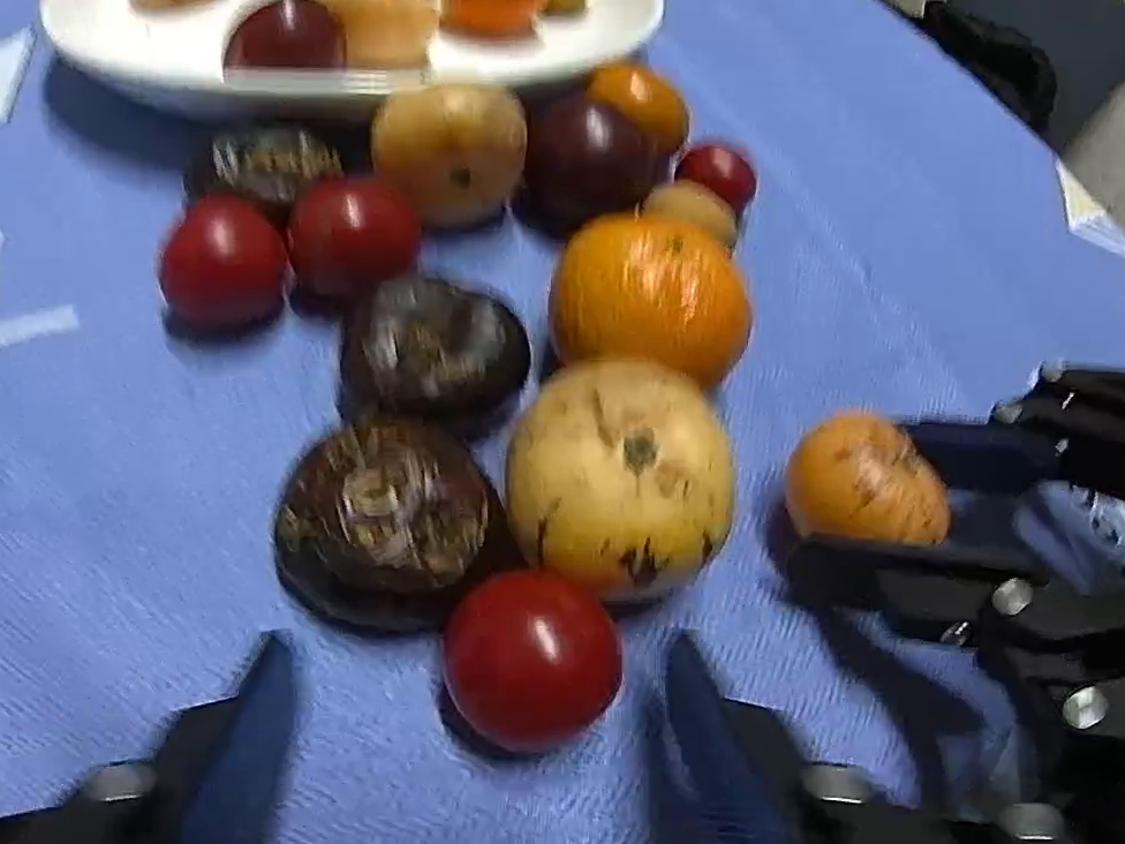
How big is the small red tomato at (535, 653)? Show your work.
Real size: about 3.0 cm
Edges: (465, 724), (593, 596)
Apparent size = sqrt((593 - 465)^2 + (724 - 596)^2) = 181 px
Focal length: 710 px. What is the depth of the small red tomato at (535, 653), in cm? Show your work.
Distance = focal length * real size / apparent size = 710 * 3.0 / 181 = 11.8 cm
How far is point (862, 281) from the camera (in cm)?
21.3
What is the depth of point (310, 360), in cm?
16.3
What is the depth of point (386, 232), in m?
0.158
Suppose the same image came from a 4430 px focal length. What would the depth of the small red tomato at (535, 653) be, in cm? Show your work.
Distance = focal length * real size / apparent size = 4430 * 3.0 / 181 = 73.4 cm
